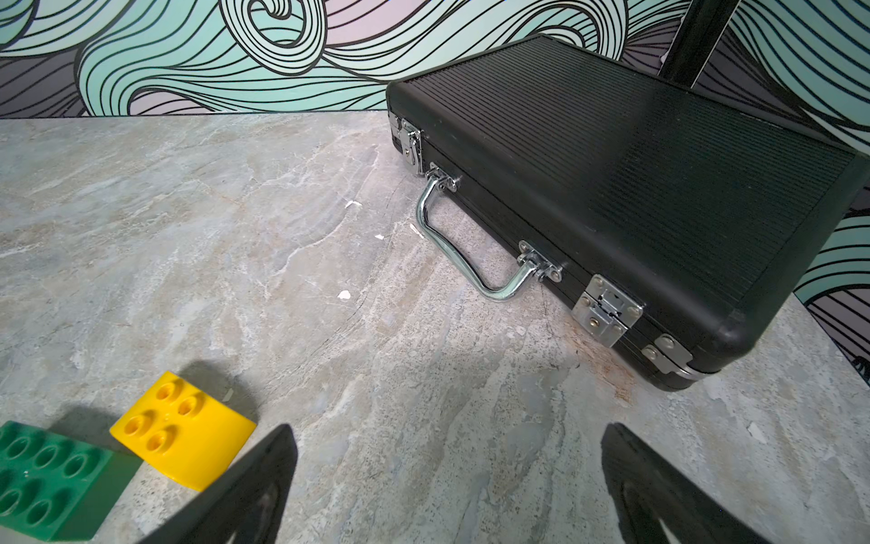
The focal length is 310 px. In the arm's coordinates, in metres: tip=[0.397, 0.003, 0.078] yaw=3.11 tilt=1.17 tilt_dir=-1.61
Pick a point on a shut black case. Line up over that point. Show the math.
Shut black case: at (612, 188)
Where the gripper would land: (441, 483)
Offset right in the image ≈ 0.104 m
Offset up in the image ≈ 0.137 m
Image right, in the arm's axes = (cos(yaw), sin(yaw)) = (cos(3.11), sin(3.11)) = (-1.000, 0.032)
Image up, in the arm's axes = (-sin(yaw), cos(yaw)) = (-0.032, -1.000)
Move = offset right × image right + offset up × image up = 0.104 × (-1.000, 0.032) + 0.137 × (-0.032, -1.000) = (-0.108, -0.134) m
Goal = tip + move = (0.397, 0.003) + (-0.108, -0.134) = (0.289, -0.131) m
Length of the move = √((-0.108)² + (-0.134)²) = 0.172 m
Lined up before moving (within 0.02 m)? 0.172 ≥ 0.02, so no
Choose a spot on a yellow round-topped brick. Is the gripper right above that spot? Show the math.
Yellow round-topped brick: at (188, 424)
Where the gripper would land: (441, 483)
Offset right in the image ≈ -0.127 m
Offset up in the image ≈ 0.020 m
Image right, in the arm's axes = (cos(yaw), sin(yaw)) = (cos(3.11), sin(3.11)) = (-1.000, 0.032)
Image up, in the arm's axes = (-sin(yaw), cos(yaw)) = (-0.032, -1.000)
Move = offset right × image right + offset up × image up = -0.127 × (-1.000, 0.032) + 0.020 × (-0.032, -1.000) = (0.126, -0.024) m
Goal = tip + move = (0.397, 0.003) + (0.126, -0.024) = (0.523, -0.021) m
Length of the move = √(0.126² + (-0.024)²) = 0.128 m
Lined up (within 0.02 m)? 0.128 ≥ 0.02, so no
